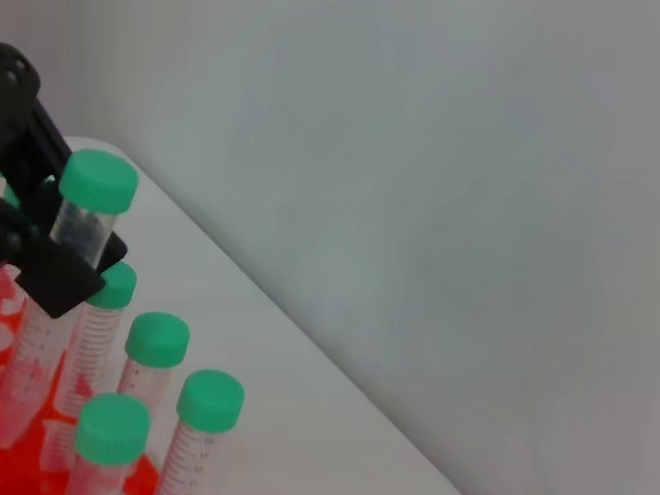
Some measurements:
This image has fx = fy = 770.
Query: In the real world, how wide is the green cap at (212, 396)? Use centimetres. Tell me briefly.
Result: Close to 1.9 centimeters.
